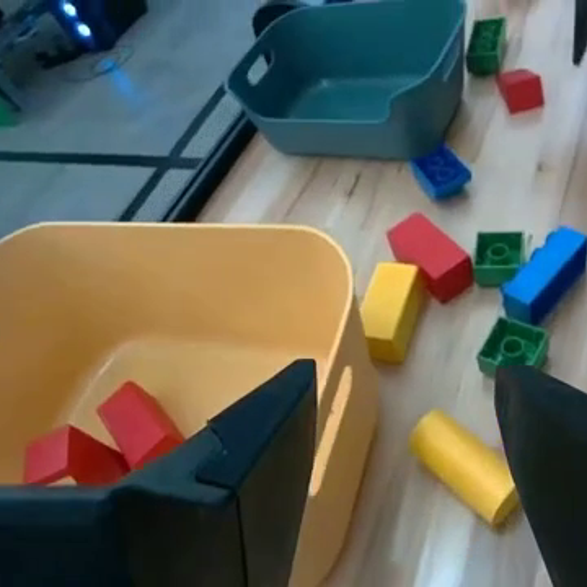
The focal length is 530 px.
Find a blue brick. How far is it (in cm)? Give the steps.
Location: (550, 274)
Edges: (510, 316), (583, 235)
Apparent size = sqrt((583 - 510)^2 + (316 - 235)^2) = 109 px
True size ≈ 7.0 cm
Depth = focal length * true size / apparent size = 530 * 7.0 / 109 = 34.0 cm
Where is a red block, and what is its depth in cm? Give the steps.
Location: (423, 245)
Edges: (399, 224), (465, 290)
Apparent size = sqrt((465 - 399)^2 + (290 - 224)^2) = 93 px
True size ≈ 6.8 cm
Depth = focal length * true size / apparent size = 530 * 6.8 / 93 = 38.8 cm
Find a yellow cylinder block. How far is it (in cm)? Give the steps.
Location: (455, 455)
Edges: (420, 420), (514, 509)
Apparent size = sqrt((514 - 420)^2 + (509 - 420)^2) = 129 px
True size ≈ 6.5 cm
Depth = focal length * true size / apparent size = 530 * 6.5 / 129 = 26.7 cm
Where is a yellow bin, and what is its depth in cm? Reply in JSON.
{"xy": [180, 308], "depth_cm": 37.7}
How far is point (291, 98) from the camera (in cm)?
56.2
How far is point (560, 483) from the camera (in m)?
0.078
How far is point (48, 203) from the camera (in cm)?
247.6
